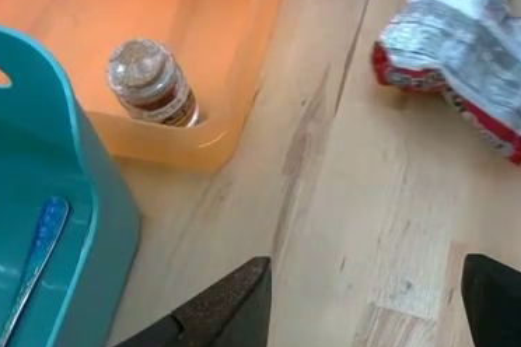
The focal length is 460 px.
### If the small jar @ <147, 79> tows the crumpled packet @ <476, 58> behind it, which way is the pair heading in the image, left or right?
left

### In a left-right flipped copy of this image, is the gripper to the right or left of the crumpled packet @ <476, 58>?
right

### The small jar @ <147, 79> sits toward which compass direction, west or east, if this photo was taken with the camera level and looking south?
east

